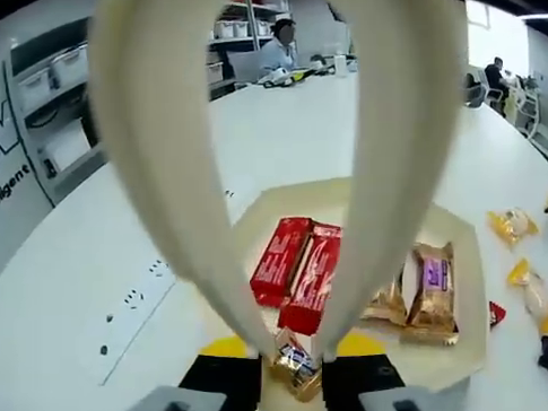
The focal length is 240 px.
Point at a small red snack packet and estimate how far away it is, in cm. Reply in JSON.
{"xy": [275, 274], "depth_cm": 16.4}
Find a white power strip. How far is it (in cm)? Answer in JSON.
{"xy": [111, 333], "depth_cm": 15.4}
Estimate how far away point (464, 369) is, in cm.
9.6
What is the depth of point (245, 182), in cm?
30.5
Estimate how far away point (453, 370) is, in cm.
10.2
